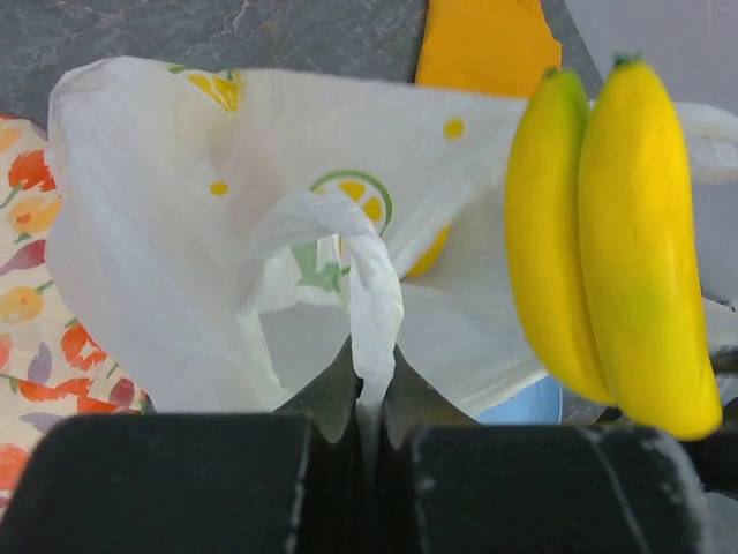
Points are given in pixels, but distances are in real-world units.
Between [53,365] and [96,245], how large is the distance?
0.088 metres

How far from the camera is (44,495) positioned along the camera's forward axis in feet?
0.099

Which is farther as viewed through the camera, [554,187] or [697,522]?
[554,187]

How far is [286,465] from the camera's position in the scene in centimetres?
3.2

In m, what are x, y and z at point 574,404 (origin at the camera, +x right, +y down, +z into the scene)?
(0.242, 0.153, 0.546)

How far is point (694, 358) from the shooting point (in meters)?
0.154

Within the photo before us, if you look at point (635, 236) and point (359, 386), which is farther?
point (635, 236)

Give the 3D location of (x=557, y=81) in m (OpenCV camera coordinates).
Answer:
(0.069, -0.074, 0.169)

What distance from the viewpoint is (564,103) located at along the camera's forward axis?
16.5cm

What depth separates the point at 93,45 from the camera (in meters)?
0.370

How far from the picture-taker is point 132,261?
28.9 centimetres

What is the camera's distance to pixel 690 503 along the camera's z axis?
0.030 metres

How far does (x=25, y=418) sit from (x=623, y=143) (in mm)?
373

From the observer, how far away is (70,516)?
29 millimetres

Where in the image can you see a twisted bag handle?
[371,290]

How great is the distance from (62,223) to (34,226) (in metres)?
0.028

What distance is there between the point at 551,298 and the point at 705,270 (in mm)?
742

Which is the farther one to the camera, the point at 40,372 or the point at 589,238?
the point at 40,372
